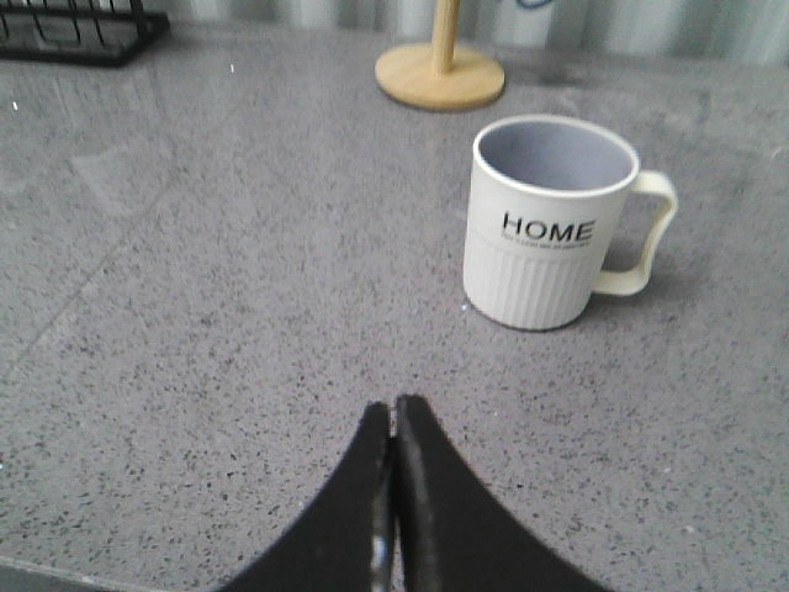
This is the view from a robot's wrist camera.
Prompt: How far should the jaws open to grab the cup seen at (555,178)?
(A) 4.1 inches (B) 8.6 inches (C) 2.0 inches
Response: (A)

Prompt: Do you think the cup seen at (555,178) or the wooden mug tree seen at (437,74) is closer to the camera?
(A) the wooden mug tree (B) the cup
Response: (B)

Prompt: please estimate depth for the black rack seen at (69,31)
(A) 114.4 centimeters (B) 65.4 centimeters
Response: (B)

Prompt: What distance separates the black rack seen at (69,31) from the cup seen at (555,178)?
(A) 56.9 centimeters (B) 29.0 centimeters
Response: (A)

